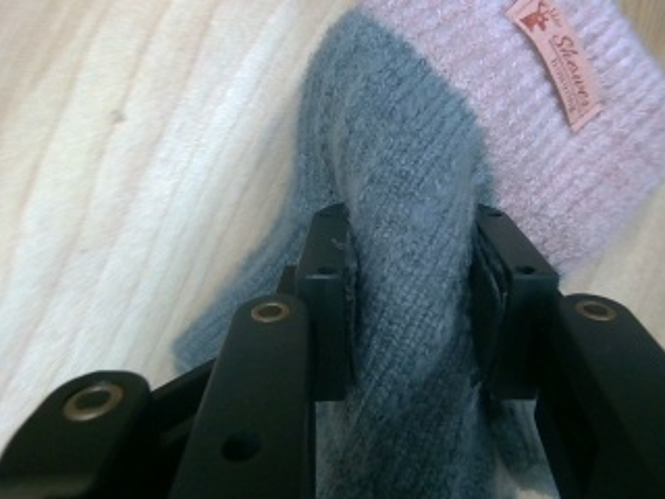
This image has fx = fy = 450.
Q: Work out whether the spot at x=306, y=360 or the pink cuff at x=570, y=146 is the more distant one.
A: The pink cuff at x=570, y=146.
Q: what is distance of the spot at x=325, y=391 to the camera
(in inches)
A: About 3.2 in.
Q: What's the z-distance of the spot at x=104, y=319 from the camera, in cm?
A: About 13.4 cm.
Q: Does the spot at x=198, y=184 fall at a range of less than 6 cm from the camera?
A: No.
